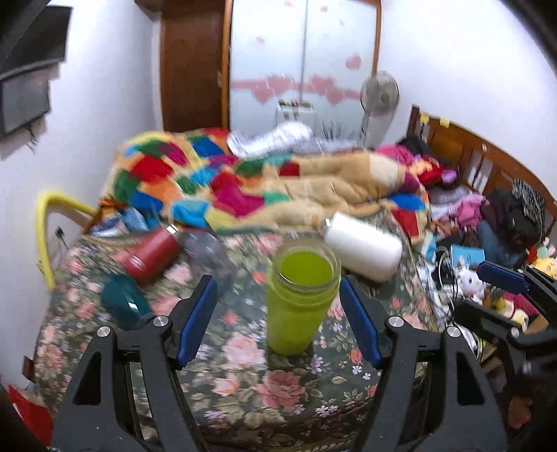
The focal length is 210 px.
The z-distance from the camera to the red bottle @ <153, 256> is 12.3 in.
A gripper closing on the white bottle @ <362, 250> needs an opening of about 3.2 in.
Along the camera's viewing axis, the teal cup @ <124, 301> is 8.8 in out.
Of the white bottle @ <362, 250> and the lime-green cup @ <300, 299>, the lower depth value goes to the lime-green cup.
